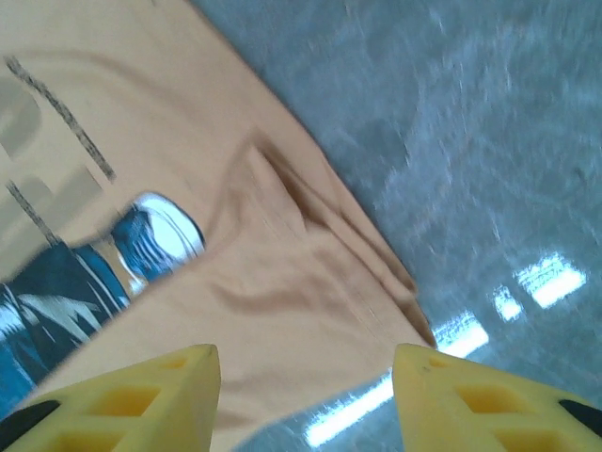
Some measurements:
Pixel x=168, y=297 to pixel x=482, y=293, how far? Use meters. 0.169 meters
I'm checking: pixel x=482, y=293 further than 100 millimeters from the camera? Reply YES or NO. YES
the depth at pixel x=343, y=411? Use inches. 8.1 inches
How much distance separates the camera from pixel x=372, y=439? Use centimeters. 20.7 centimeters
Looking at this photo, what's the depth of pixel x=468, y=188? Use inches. 6.7 inches
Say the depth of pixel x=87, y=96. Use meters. 0.196 meters
